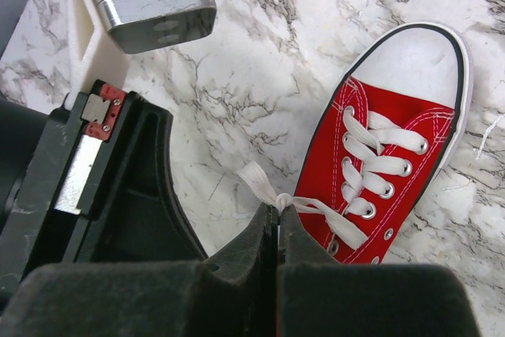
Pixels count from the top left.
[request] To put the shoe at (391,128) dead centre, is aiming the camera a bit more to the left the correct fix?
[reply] no
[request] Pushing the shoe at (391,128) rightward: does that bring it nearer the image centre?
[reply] no
